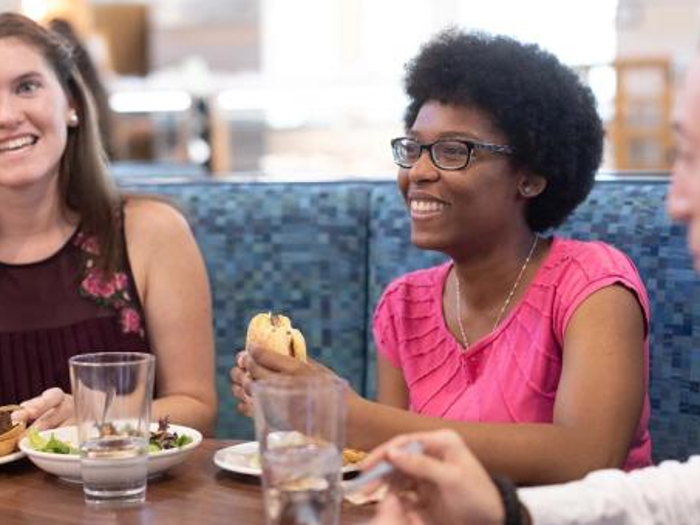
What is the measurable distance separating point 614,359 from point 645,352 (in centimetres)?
8

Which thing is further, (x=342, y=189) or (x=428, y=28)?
(x=428, y=28)

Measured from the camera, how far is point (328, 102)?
727cm

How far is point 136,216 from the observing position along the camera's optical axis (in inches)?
91.5

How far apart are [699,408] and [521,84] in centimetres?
64

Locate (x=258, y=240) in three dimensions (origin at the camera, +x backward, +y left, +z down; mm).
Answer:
(-2718, 189, -47)

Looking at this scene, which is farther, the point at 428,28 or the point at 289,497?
the point at 428,28

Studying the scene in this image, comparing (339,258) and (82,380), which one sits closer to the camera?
(82,380)

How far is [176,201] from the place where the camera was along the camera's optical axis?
2.69 meters

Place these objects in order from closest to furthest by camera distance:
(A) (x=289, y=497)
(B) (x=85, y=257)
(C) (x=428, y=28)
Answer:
(A) (x=289, y=497) < (B) (x=85, y=257) < (C) (x=428, y=28)

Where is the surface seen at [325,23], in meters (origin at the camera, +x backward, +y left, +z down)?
(-12.88, 0.24, -2.35)

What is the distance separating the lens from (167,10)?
8869 millimetres

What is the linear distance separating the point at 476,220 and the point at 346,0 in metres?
11.2

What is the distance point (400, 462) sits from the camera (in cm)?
122

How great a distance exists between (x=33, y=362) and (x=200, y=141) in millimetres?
4371

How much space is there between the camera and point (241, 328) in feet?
8.87

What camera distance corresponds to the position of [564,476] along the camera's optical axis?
5.10 feet

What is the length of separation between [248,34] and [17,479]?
683 centimetres

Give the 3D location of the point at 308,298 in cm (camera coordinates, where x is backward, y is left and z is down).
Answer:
(-269, 9, 7)

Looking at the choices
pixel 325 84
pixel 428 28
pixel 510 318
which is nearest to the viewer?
pixel 510 318

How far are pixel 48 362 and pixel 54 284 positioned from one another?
137 millimetres

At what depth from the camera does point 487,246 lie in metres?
1.88

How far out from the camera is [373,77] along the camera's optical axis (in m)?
6.57
